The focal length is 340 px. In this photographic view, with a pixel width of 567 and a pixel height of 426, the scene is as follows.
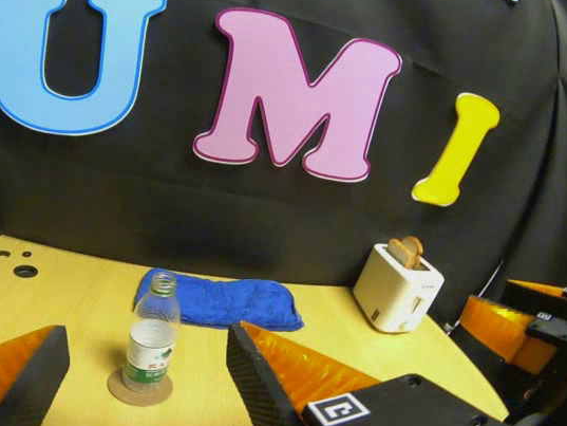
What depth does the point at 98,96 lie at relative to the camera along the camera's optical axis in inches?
18.97

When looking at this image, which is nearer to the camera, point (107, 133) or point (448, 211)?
point (107, 133)

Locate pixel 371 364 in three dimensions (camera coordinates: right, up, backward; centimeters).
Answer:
(18.8, -30.9, -55.8)

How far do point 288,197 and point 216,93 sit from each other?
0.876ft

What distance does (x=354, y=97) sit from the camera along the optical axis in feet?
1.97

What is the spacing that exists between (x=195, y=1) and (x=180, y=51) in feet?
0.36

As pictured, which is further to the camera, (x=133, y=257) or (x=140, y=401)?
(x=133, y=257)

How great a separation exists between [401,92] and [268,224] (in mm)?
413

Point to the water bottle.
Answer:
[151,337]

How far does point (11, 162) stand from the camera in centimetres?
50.7

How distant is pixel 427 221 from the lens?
0.80m

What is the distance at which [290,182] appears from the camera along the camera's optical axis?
2.201 feet

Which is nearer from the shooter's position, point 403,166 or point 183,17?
point 183,17

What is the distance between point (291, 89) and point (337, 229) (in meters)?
0.35

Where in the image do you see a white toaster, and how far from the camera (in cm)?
[397,286], 66.8 cm

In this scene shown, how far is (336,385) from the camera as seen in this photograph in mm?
107

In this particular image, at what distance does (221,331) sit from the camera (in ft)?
1.84

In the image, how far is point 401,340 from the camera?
64.5cm

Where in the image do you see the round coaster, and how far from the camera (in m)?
(139,389), 0.367 m

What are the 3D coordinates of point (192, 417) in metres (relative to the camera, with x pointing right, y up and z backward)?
(-0.084, -0.303, -0.360)

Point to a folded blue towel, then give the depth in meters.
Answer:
(220, 302), 0.629 meters
